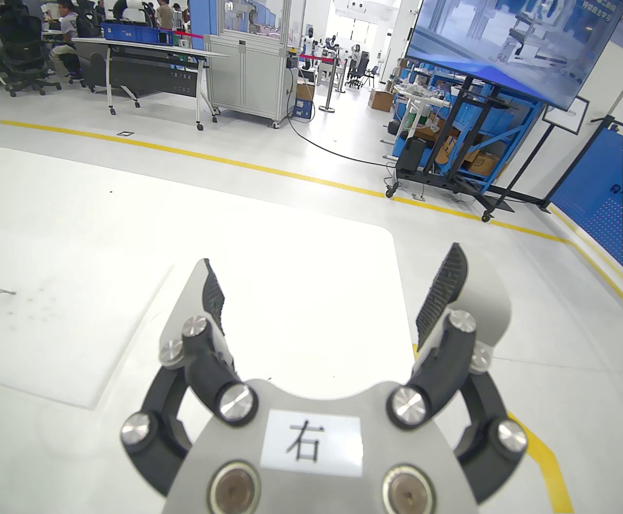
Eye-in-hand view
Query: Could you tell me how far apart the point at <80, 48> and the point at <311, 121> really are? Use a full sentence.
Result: A string stretched from the point at <80, 48> to the point at <311, 121> would measure 9.6ft.
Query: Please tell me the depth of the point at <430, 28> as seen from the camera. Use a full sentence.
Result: The distance between the lens and the point at <430, 28> is 4.8ft.
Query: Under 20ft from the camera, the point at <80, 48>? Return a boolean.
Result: True
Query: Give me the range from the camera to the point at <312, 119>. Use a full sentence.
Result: Along the camera's viewing axis, the point at <312, 119> is 11.4ft out.
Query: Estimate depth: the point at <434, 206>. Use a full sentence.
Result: The camera is separated from the point at <434, 206> by 6.9ft.
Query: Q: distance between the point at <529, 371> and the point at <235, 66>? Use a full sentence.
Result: In the real scene, the point at <529, 371> and the point at <235, 66> are separated by 11.5ft, point to point.
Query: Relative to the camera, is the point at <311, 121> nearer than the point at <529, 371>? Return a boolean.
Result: False
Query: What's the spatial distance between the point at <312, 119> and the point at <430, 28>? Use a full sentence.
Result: The point at <312, 119> and the point at <430, 28> sit about 7.2ft from each other.
